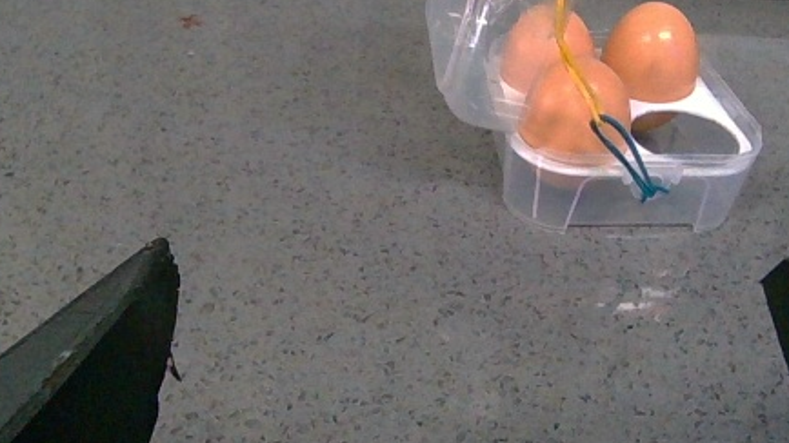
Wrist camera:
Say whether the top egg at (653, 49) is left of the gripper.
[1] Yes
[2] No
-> 2
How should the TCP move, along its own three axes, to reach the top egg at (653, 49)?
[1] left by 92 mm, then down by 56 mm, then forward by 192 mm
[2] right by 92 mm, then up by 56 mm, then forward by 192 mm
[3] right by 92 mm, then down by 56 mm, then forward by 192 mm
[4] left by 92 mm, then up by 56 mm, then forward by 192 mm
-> 3
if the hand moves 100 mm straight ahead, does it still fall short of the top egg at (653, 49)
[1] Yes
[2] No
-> 1
